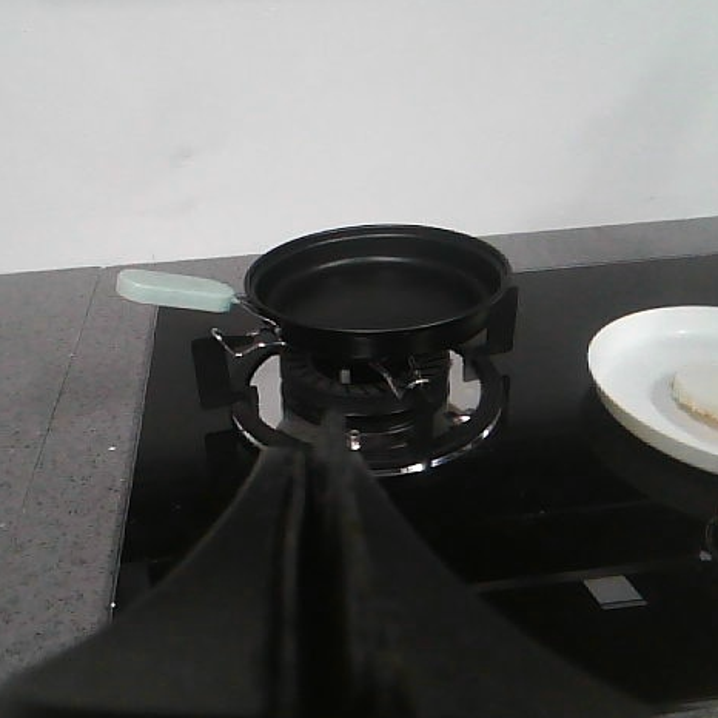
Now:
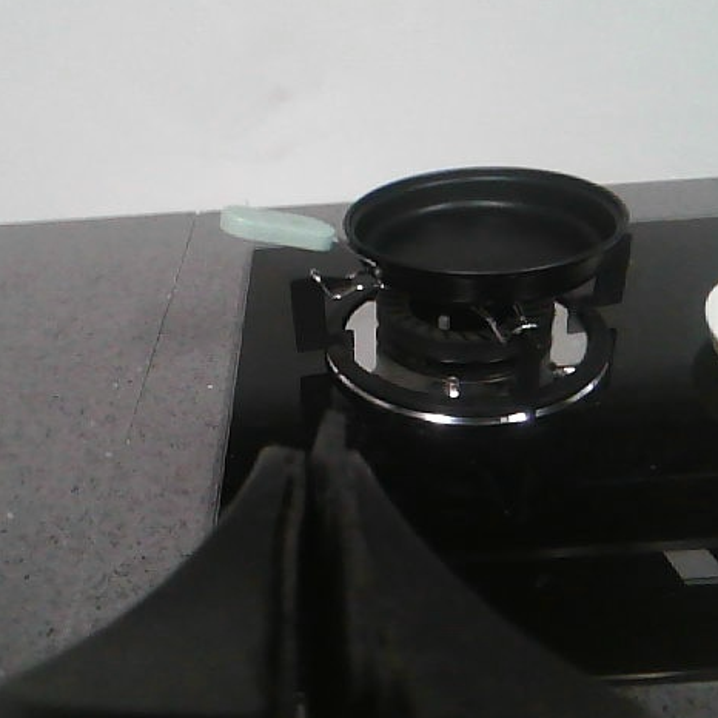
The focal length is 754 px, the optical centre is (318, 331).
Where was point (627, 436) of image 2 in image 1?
[518, 482]
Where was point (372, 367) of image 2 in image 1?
[276, 423]
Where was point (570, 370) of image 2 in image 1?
[466, 418]
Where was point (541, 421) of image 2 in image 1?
[438, 470]
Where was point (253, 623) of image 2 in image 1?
on the gripper
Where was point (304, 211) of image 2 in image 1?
[206, 270]
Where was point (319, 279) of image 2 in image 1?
[221, 338]
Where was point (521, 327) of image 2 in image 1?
[415, 382]
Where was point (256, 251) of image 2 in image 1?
[161, 308]
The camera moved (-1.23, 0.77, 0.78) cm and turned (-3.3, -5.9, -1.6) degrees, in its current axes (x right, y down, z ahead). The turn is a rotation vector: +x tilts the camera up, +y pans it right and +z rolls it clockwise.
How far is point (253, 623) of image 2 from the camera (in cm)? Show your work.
Match in image 1: it moves with the camera, so can't triangulate
Depth by eye ≈ 6.9 cm
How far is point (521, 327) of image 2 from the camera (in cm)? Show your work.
Match in image 1: (415, 382)
Lens distortion: small
Corrected for the turn = (415, 382) rotated by (3.3, 5.9, 1.6) degrees = (494, 343)
Shift in x = 494 - 521 = -27 px
Pixels from centre = 494 - 318 = 176 px
Depth = (focal length * move right - pixels from centre * move ahead) / shift = (754 * (-1.23) - 176 * 0.78) / (-27) = (-927.42 - 137.28) / (-27) = -1064.7 / (-27) = 39.4 cm
